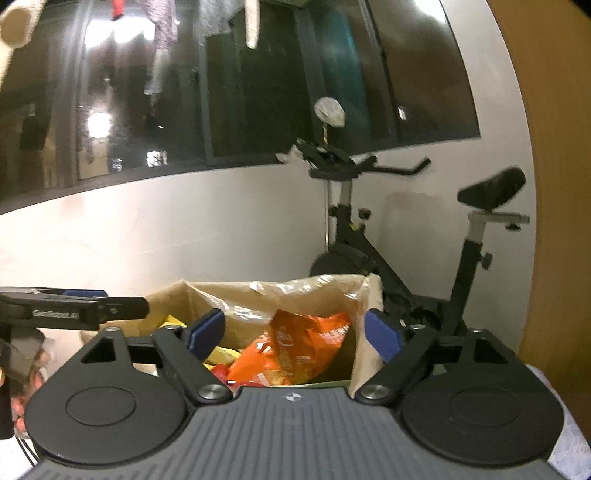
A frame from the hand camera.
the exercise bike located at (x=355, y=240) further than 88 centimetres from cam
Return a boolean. True
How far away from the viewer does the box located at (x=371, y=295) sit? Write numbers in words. Twenty-five centimetres
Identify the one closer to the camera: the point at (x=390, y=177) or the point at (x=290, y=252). The point at (x=390, y=177)
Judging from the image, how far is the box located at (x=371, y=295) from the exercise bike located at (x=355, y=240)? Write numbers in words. Ninety centimetres
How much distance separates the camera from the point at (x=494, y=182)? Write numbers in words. Fifty-seven centimetres
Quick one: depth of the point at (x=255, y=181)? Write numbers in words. One hundred thirty-four centimetres
